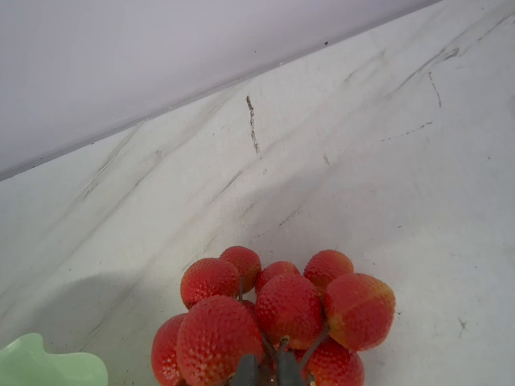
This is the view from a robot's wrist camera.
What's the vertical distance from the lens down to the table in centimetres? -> 23.1 centimetres
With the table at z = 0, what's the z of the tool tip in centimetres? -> 13.0 centimetres
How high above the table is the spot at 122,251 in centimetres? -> 0.0 centimetres
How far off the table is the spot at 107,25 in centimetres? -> 8.7 centimetres
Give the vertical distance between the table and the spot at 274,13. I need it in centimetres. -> 3.3 centimetres
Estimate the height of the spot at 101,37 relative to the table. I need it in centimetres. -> 8.1 centimetres
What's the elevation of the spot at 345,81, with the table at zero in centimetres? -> 0.0 centimetres
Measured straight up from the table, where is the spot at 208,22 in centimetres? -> 5.1 centimetres
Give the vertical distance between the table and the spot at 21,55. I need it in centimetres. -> 9.8 centimetres
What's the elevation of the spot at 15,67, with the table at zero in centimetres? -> 9.1 centimetres
